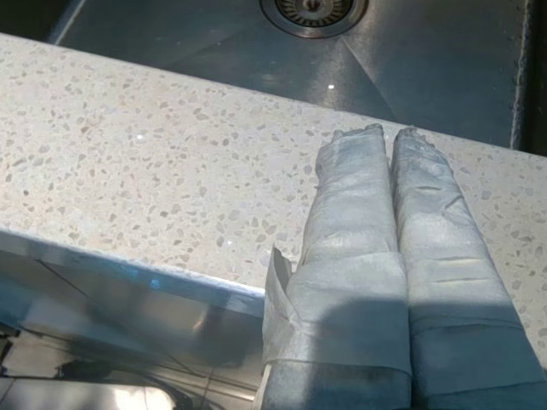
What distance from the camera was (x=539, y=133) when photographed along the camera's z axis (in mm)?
460

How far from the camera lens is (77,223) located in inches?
10.18

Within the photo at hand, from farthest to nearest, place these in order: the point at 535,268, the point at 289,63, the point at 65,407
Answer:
the point at 65,407
the point at 289,63
the point at 535,268

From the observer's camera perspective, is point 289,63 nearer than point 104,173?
No

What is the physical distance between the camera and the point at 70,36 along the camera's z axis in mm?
604

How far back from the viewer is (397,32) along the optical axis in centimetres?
58.3

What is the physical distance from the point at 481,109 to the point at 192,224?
0.391 metres

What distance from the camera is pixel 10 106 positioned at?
28.8cm

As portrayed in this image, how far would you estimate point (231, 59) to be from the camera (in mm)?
585

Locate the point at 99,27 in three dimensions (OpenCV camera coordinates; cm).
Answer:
(-18.8, -19.3, 61.0)

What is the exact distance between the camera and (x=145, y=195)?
0.856ft

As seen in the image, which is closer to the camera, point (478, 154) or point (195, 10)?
point (478, 154)

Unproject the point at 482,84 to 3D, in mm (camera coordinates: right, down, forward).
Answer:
(218, -125, 547)

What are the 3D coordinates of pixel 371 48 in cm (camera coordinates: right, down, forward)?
(10.6, -16.9, 57.8)

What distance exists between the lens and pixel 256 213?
0.251 meters

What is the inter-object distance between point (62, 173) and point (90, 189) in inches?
0.68

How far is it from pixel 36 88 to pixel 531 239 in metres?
0.252

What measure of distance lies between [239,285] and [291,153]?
0.221 feet

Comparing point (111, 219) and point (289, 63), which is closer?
point (111, 219)

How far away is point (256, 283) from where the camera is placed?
236 mm

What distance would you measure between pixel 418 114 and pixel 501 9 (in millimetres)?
170

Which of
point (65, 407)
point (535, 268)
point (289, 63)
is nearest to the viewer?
point (535, 268)

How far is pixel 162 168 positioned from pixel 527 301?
174mm
